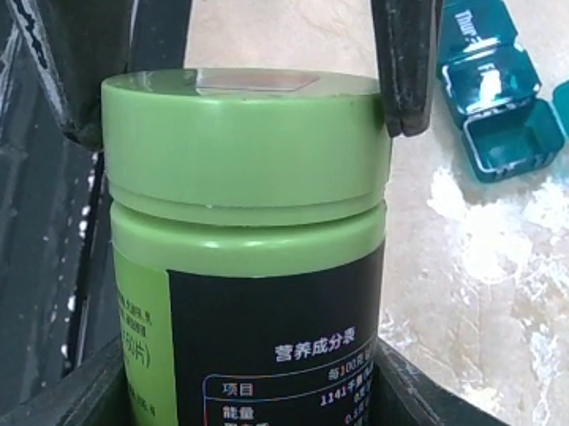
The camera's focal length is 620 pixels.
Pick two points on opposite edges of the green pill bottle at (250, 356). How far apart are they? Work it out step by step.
Real size ≈ 4.3 cm
Edge pixels: (125, 356), (370, 356)
Size in pixels = 370 − 125 = 245 px
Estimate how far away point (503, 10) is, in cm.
29.0
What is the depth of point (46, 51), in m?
0.10
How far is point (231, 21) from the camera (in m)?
0.34
